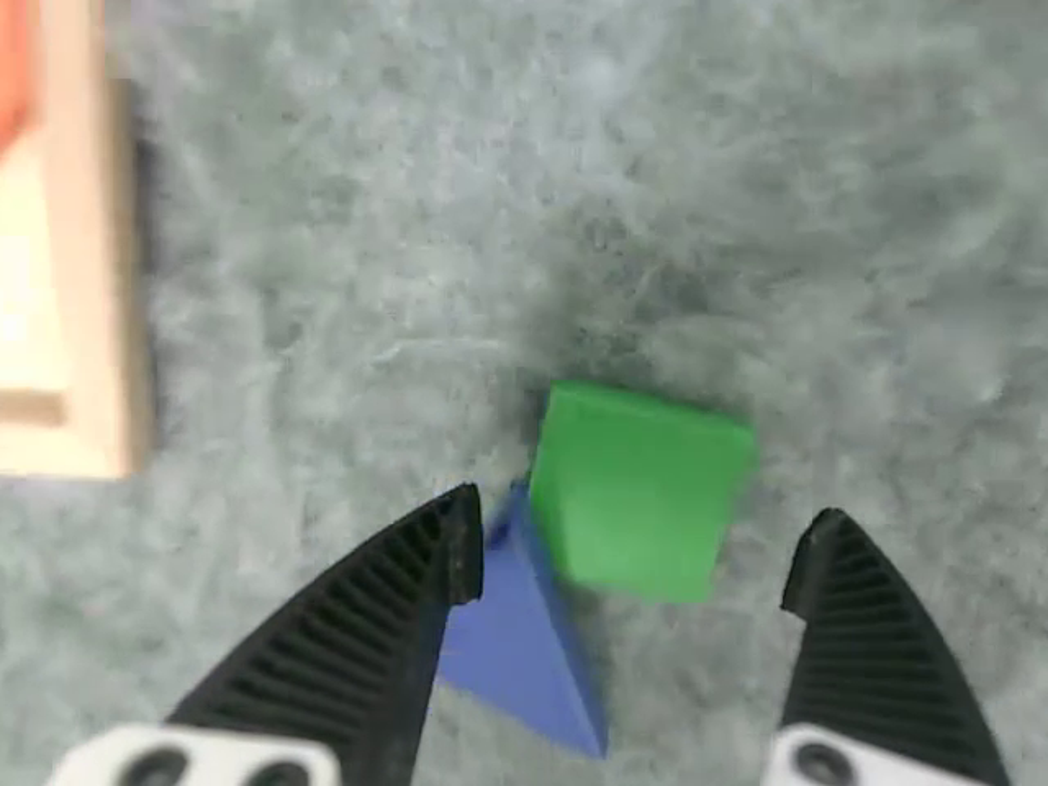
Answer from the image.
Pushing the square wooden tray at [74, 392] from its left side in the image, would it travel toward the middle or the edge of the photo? the middle
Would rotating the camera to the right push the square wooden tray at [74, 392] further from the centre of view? yes
